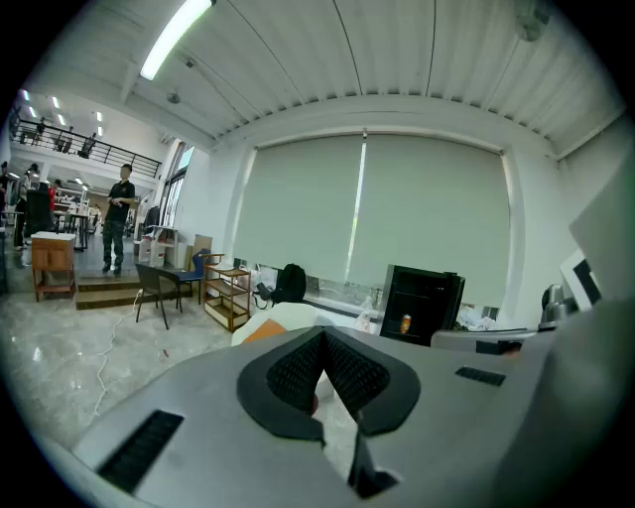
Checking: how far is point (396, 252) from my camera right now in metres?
1.36 meters.

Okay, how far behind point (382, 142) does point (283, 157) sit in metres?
Depth difference is 0.44 meters.

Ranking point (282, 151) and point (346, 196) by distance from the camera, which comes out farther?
Point (282, 151) is more distant.

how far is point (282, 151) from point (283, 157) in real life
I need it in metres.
My estimate is 0.12 meters.

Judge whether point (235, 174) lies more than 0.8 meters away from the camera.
yes

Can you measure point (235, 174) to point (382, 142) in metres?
Straight line: 2.03 meters.

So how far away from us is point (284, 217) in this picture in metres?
Roughly 1.80 meters from the viewpoint.

